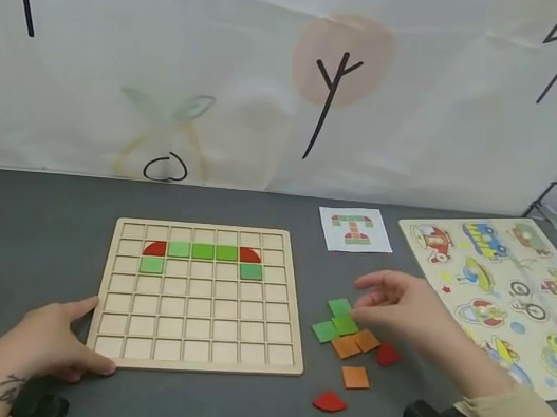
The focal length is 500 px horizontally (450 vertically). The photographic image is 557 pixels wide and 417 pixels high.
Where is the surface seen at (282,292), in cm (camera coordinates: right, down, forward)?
(0.5, 11.1, 58.2)

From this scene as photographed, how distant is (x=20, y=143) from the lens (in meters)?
0.639

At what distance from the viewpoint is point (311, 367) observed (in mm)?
513

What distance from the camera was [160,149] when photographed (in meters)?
0.665

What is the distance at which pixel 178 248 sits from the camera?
607 millimetres

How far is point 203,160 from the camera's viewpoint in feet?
2.273

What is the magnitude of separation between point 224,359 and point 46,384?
0.558ft

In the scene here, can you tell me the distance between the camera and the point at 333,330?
1.815 ft

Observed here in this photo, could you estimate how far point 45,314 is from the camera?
433 mm

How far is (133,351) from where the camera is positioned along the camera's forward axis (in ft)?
1.618

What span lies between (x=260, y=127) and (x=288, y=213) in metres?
0.142

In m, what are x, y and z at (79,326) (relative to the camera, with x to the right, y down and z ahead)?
(-0.208, 0.137, 0.500)

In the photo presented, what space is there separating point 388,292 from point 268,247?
6.93 inches

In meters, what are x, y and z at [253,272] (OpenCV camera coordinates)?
(-0.030, 0.087, 0.600)

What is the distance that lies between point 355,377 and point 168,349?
0.198m

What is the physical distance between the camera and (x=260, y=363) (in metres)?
0.507
